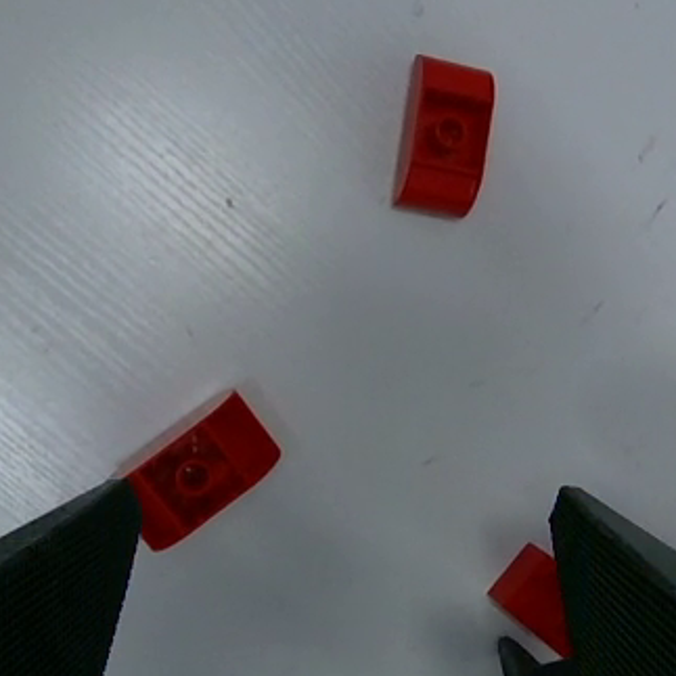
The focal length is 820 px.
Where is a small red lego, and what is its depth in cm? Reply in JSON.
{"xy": [448, 109], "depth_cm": 33.4}
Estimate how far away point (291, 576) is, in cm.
35.6
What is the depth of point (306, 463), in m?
0.352
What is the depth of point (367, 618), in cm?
36.7
